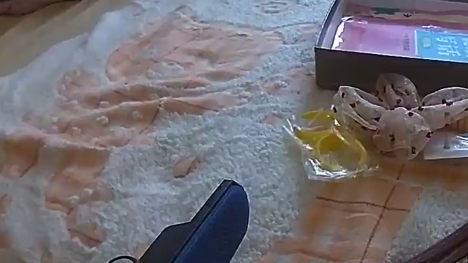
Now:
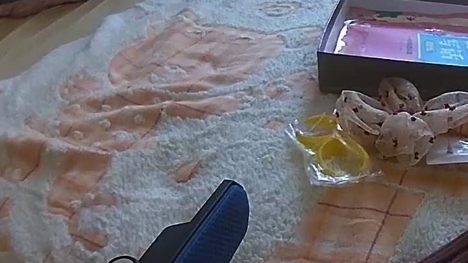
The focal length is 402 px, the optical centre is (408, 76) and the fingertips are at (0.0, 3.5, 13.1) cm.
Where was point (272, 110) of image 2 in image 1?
[270, 105]
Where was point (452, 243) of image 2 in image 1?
[450, 236]
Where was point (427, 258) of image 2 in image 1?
[425, 251]
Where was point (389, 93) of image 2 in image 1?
[386, 88]
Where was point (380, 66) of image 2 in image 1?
[377, 62]
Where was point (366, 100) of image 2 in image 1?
[363, 96]
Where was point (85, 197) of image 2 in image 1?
[83, 193]
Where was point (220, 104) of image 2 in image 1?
[217, 100]
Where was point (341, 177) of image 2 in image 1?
[339, 172]
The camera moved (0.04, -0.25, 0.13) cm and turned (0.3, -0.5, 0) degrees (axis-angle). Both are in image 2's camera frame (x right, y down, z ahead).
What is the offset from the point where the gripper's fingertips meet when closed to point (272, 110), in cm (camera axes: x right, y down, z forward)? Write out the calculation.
Match in image 1: (270, 105)
Lens distortion: small
Without the rotation = (270, 105) rotated by (-0.3, 0.5, 0) degrees = (274, 107)
Disparity in y = 107 - 110 = -3 px, too small to triangulate
Depth by eye ≈ 32.8 cm
Right of the camera ≈ -11.6 cm
Down from the camera ≈ 2.8 cm
From the fingertips = (right, down, depth) - fingertips = (-11.6, 2.8, 32.8) - (0.0, 3.5, 13.1) = (-11.6, -0.7, 19.7) cm
If I closed now, would that point be between the fingertips? no
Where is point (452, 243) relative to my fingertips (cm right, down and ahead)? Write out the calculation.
Match in image 1: (450, 236)
Lens distortion: too large to triangulate
Depth by eye ≈ 22.0 cm
Right of the camera ≈ 2.6 cm
Down from the camera ≈ 9.8 cm
From the fingertips = (right, down, depth) - fingertips = (2.6, 9.8, 22.0) - (0.0, 3.5, 13.1) = (2.6, 6.3, 8.9) cm
If I closed now, would that point be between the fingertips? no
